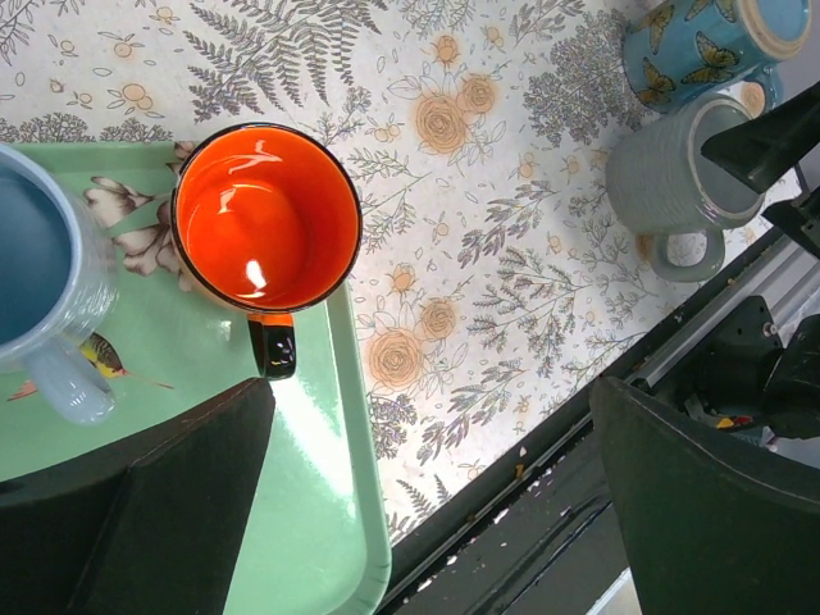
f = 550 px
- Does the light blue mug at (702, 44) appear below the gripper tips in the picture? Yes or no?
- No.
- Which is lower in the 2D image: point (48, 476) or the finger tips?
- Point (48, 476).
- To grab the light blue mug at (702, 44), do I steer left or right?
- Right.
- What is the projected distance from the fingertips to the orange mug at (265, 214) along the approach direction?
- Approximately 17.7 cm.
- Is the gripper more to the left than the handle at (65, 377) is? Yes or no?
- No.
